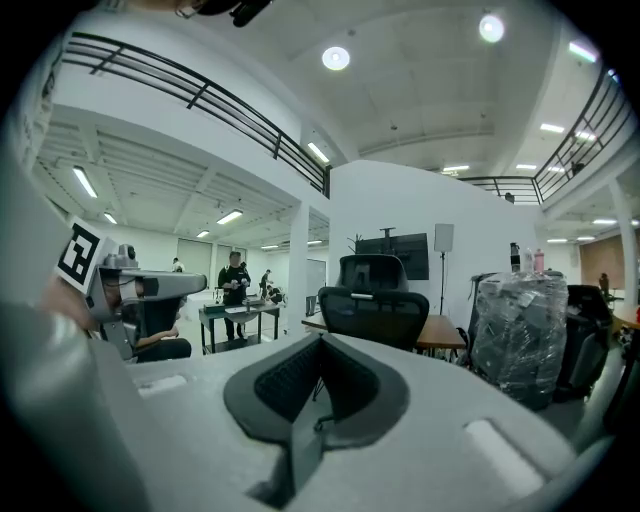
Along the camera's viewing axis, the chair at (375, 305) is 1.9 feet out.
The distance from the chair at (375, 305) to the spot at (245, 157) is 7.2 feet.
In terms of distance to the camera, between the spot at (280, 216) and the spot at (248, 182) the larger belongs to the spot at (280, 216).
